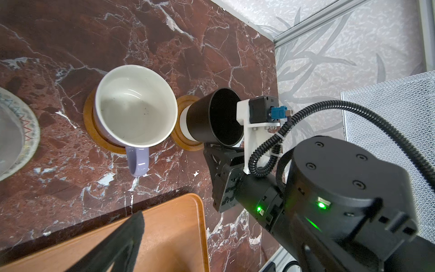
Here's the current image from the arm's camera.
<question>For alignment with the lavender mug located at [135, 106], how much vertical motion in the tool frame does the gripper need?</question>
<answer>1.6 cm up</answer>
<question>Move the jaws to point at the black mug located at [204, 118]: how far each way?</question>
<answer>1.5 cm to the left; 0.7 cm up</answer>
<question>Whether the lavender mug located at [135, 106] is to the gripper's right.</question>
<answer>no</answer>
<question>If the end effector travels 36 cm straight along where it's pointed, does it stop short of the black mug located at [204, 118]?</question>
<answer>no</answer>
